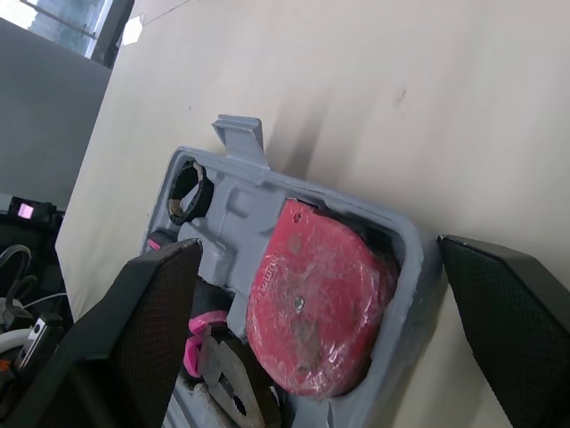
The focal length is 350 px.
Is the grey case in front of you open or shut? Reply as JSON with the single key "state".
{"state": "open"}
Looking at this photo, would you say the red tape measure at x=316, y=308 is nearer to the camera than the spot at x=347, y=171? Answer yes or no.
yes
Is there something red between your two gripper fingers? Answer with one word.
Yes
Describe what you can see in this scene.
A grey plastic tool case lies on a pale tabletop, holding a scuffed red tape measure, a tool with dark metal jaws and pink-and-black parts, and a black ring-shaped item. Two dark gripper fingers reach in from the left and right. Beyond the table's edge on the left are a grey surface, some cables and dark equipment.
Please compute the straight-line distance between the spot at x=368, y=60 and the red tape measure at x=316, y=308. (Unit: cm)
Just about 10.3 cm.
